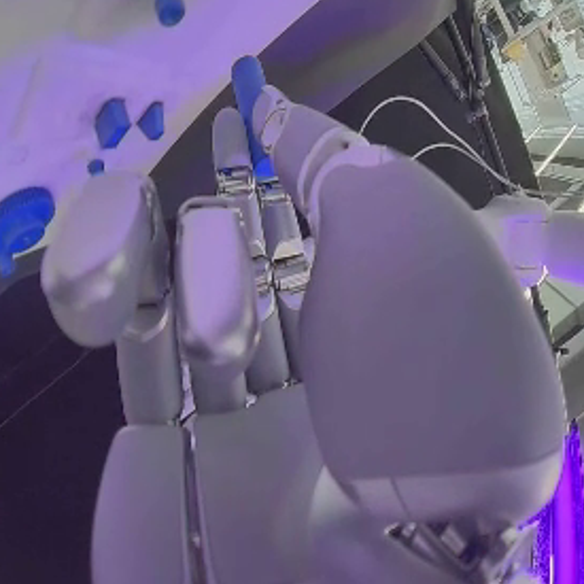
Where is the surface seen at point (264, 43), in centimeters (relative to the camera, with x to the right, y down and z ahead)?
(-3.0, -16.6, 20.4)

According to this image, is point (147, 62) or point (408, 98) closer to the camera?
point (147, 62)

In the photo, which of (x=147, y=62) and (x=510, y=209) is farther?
(x=510, y=209)

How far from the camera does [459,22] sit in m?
0.449

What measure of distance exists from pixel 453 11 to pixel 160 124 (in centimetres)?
64.0

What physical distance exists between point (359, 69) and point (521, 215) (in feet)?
1.123

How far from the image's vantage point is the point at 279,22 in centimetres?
18.6

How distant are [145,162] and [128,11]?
179mm

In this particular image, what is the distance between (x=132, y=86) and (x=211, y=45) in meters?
0.059

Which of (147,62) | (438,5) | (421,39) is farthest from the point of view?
(421,39)

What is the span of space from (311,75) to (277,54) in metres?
0.119

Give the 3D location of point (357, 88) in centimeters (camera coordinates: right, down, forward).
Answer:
(13.8, -35.5, 54.4)

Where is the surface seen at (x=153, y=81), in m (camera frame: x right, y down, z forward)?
(-0.098, -0.106, 0.160)

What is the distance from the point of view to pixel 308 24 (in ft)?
0.696

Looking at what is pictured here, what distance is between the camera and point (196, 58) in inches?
6.62

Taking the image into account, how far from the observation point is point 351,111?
1.877 feet

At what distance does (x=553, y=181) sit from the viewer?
276.0 cm

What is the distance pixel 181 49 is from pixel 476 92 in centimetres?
63.2

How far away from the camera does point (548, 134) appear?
261.6 cm

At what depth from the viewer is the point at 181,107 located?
21.5 centimetres

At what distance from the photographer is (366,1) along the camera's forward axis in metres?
0.221

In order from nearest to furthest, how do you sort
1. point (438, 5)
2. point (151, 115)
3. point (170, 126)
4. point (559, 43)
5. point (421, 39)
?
1. point (151, 115)
2. point (170, 126)
3. point (438, 5)
4. point (421, 39)
5. point (559, 43)
